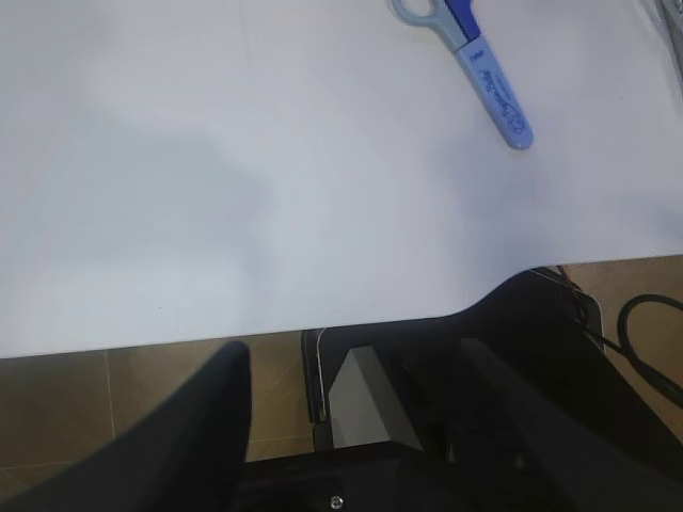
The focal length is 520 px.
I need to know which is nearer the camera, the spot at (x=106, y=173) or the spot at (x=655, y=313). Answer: The spot at (x=106, y=173).
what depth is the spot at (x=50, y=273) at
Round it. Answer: 28 centimetres.
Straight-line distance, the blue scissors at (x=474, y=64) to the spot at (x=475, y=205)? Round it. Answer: 8 centimetres.
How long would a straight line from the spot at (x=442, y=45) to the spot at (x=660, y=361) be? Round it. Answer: 121 centimetres.
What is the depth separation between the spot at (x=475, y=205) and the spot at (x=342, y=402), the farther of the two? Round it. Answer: 49 centimetres.
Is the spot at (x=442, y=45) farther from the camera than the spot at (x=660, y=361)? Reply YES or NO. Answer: NO.
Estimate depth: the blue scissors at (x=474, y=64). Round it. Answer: 30 centimetres.
